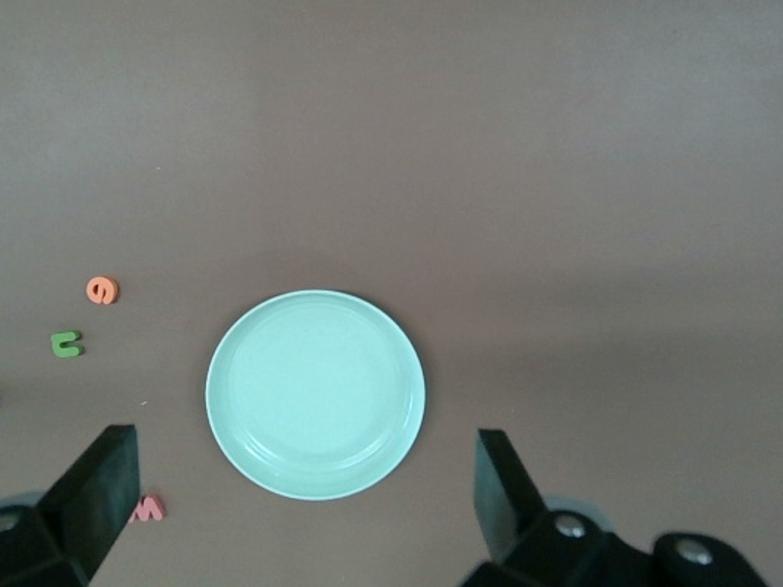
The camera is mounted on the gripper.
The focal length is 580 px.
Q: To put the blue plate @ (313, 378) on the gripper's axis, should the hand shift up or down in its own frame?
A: You'd move down.
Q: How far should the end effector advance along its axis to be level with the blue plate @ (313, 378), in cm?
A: Close to 35.8 centimeters.
